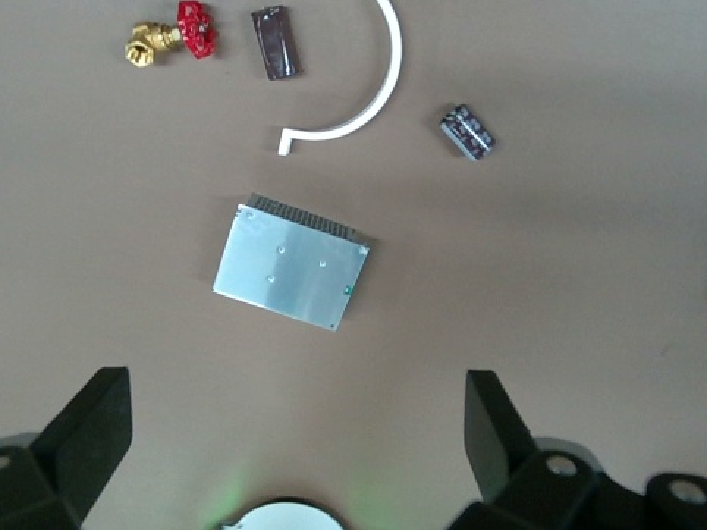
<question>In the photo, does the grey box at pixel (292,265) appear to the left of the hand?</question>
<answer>Yes.</answer>
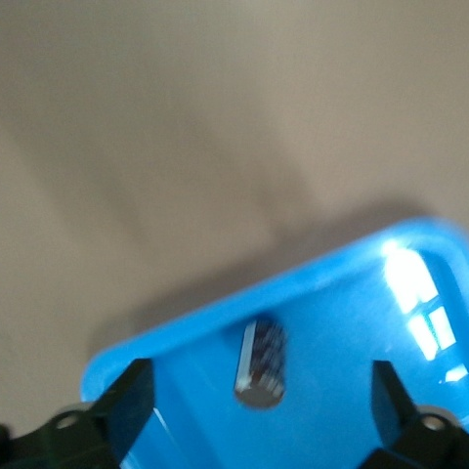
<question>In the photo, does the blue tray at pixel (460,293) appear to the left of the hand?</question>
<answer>No.</answer>
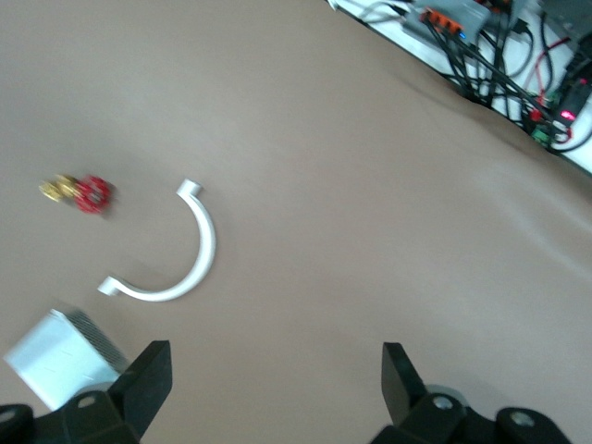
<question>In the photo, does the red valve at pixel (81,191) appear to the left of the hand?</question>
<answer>Yes.</answer>
